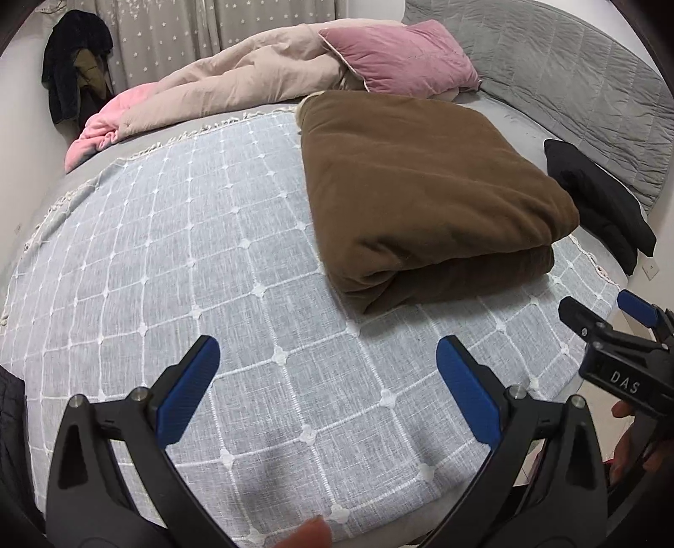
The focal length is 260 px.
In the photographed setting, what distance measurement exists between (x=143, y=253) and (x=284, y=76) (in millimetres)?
635

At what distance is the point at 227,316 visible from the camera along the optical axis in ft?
0.697

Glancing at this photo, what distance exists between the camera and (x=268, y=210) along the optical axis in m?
0.301

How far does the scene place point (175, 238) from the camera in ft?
0.903

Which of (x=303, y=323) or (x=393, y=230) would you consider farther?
(x=303, y=323)

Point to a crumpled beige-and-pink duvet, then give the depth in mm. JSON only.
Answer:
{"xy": [219, 92], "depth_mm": 577}

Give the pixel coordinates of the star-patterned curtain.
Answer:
(168, 38)

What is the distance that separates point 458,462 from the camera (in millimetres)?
134

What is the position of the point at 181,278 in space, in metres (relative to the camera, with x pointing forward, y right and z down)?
(0.237, -0.152, 0.009)

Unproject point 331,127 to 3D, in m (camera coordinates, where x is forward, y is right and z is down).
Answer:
(0.254, 0.003, -0.154)

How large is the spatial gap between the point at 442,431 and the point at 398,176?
200mm

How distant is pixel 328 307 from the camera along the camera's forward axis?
22.0cm

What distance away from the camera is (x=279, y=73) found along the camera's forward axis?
1.906 ft

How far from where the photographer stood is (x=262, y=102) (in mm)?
613

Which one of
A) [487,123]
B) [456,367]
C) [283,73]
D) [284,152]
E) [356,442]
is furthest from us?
[283,73]

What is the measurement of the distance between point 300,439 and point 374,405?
0.059m

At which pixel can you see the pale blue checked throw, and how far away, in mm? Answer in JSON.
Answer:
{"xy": [189, 261], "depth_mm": 251}

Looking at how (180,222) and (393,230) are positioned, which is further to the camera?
(180,222)

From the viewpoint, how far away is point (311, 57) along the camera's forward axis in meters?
0.628

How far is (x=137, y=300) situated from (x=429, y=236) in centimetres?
28.4
